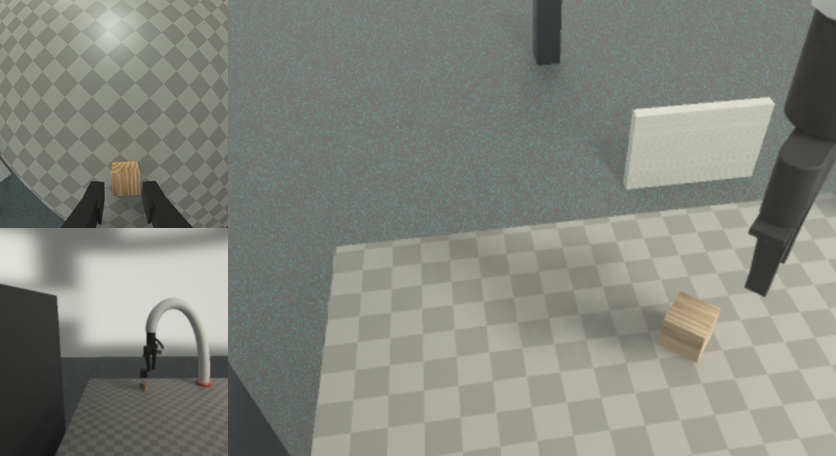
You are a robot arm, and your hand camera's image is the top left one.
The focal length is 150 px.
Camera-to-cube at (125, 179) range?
18.5 cm
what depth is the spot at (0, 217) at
131.8 cm
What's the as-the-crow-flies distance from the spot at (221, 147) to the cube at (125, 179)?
17.7 cm
